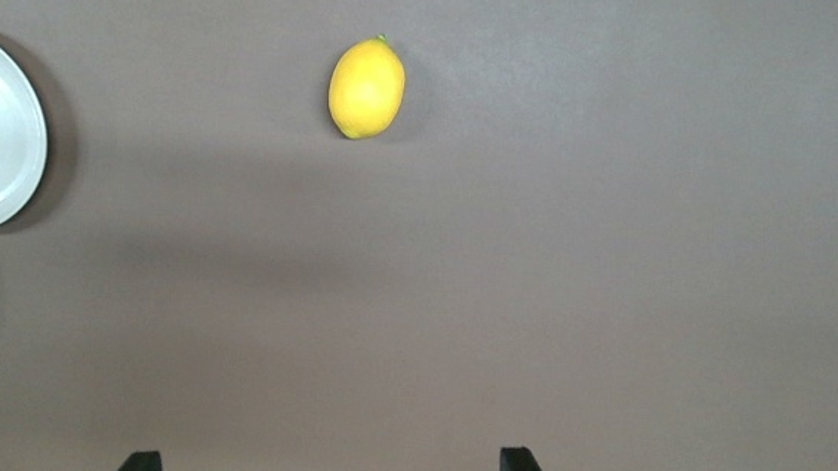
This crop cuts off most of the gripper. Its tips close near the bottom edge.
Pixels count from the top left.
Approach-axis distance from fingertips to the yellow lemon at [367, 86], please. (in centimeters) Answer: Looks like 34.9 centimeters.
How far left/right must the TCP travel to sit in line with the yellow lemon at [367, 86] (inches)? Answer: Roughly 0.5 inches to the right for the yellow lemon at [367, 86].
